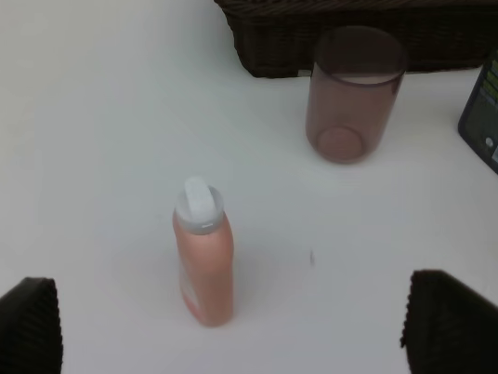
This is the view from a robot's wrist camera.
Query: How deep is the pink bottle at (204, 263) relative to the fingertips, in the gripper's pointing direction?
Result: 17 cm.
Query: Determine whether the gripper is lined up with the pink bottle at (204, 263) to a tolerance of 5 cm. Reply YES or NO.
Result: NO
